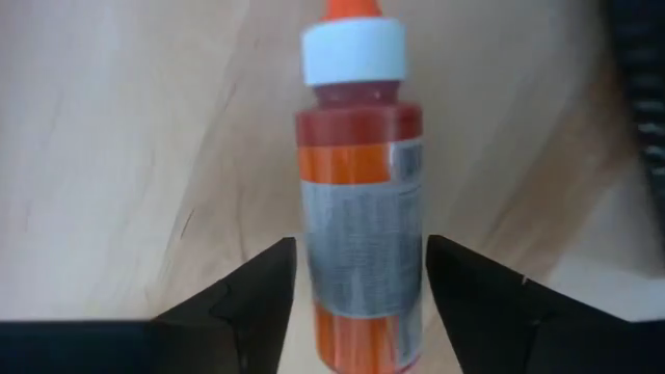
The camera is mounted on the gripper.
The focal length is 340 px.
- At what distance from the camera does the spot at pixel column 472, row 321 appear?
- About 7.8 cm.
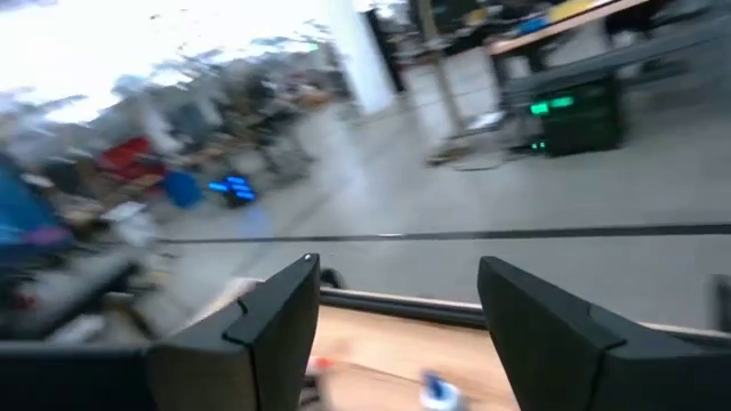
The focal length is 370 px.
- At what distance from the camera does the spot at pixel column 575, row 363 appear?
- About 6.5 cm.
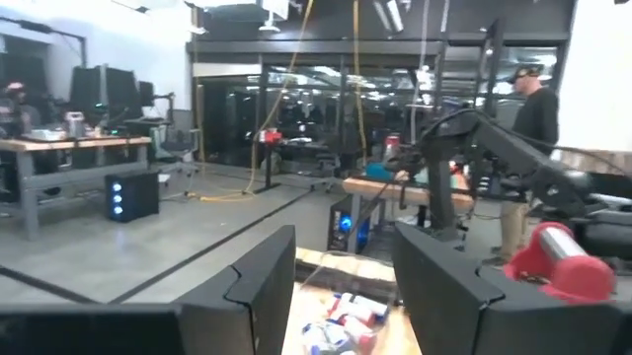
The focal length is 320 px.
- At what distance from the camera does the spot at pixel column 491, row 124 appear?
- About 57.4 cm.
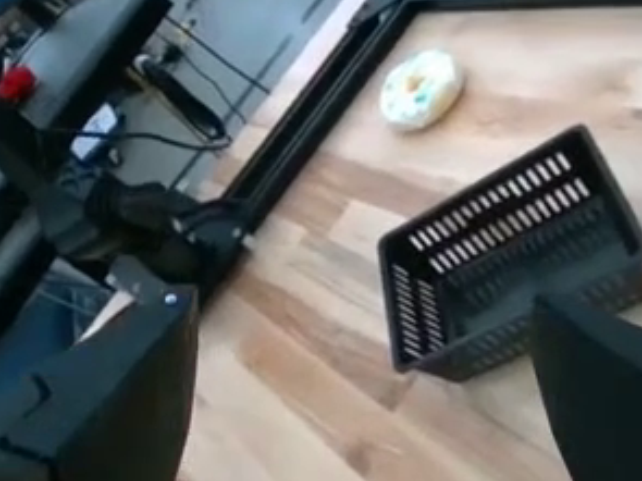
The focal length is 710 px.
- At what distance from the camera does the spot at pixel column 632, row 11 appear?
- About 54.4 cm.
